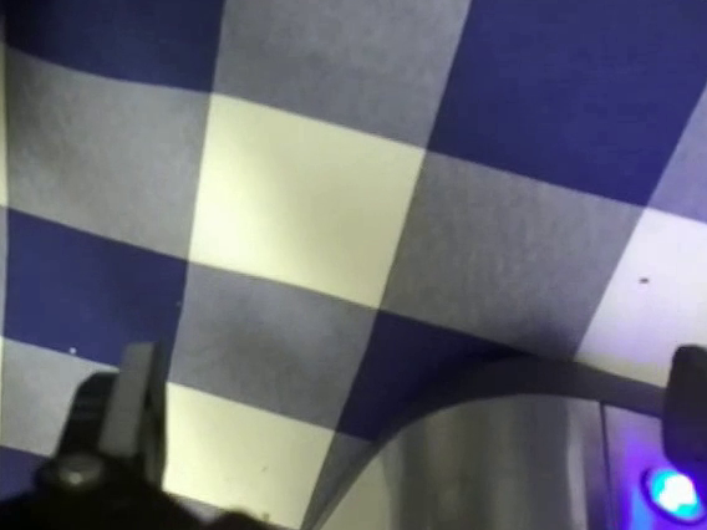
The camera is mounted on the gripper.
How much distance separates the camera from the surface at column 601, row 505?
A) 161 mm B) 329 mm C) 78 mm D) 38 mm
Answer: A)
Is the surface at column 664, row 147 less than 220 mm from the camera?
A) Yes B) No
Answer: A)
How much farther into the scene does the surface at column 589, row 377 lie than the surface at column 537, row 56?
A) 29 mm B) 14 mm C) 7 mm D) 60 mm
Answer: A)
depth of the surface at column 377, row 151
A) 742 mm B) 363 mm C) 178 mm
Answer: C)
